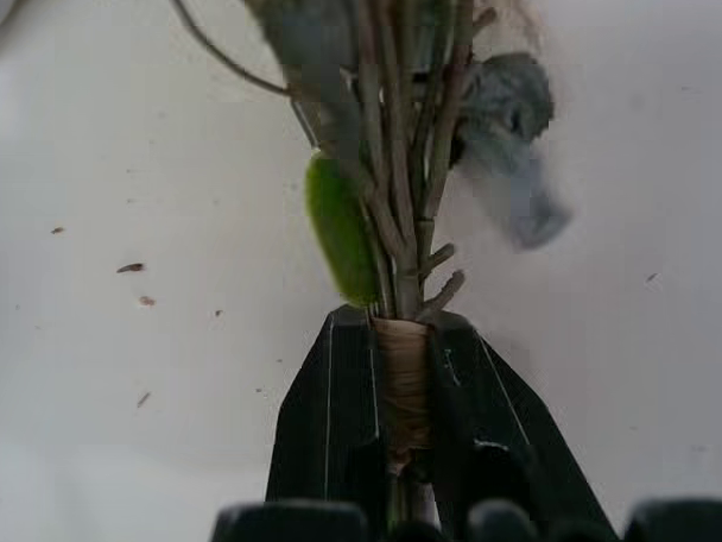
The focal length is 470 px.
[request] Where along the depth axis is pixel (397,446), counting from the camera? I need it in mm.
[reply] 86 mm
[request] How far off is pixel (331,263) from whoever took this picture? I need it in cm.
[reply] 9.1 cm
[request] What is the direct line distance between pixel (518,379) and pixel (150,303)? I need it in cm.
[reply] 9.8 cm
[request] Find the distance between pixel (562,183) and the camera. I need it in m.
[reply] 0.114 m
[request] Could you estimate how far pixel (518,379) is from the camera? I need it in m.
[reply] 0.074 m
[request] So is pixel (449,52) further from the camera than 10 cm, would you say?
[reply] No
